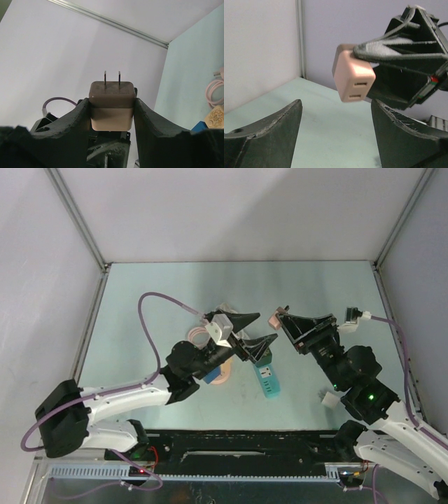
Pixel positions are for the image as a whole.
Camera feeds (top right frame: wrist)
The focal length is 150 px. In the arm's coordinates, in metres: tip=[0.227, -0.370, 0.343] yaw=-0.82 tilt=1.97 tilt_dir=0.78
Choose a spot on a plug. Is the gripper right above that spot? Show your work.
Plug: pixel (354, 79)
Where the gripper would land: (336, 102)
Error right in the image ≈ 0.012 m
Error up in the image ≈ -0.012 m (measured in the arm's xy plane; from this camera angle, the point appears above the landing spot)
Image right, in the arm's axes = (cos(yaw), sin(yaw)) = (cos(-0.82), sin(-0.82)) = (0.682, -0.731)
Image up, in the arm's axes = (-sin(yaw), cos(yaw)) = (0.731, 0.682)
Move = error right * image right + error up * image up = 0.012 * (0.682, -0.731) + (-0.012) * (0.731, 0.682) = (-0.001, -0.017) m
Goal = tip + move = (0.227, -0.370) + (-0.001, -0.017) = (0.226, -0.387) m
Distance to move = sqrt((-0.001)^2 + (-0.017)^2) = 0.017 m
Lined up (within 0.02 m)? 0.017 < 0.02, so yes
